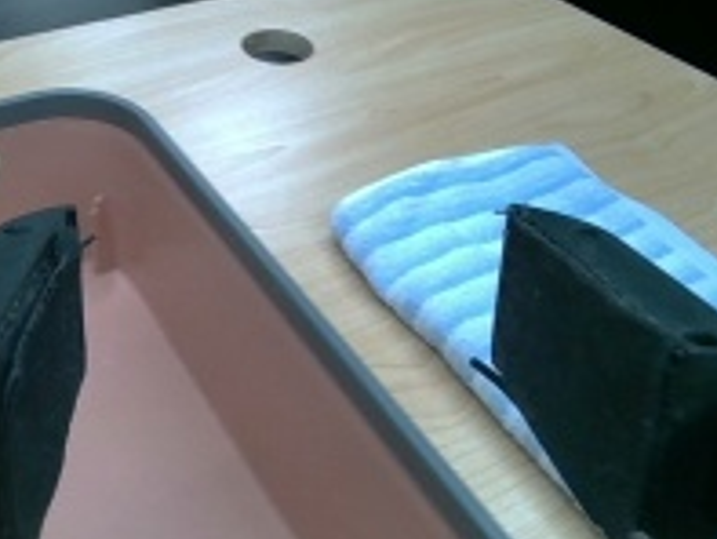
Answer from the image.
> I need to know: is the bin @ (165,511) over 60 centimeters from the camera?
no
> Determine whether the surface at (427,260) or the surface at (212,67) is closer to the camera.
the surface at (427,260)
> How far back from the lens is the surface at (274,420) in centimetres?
26.2 centimeters
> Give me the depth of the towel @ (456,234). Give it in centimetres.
37.9 centimeters
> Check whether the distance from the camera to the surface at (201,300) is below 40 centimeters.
yes
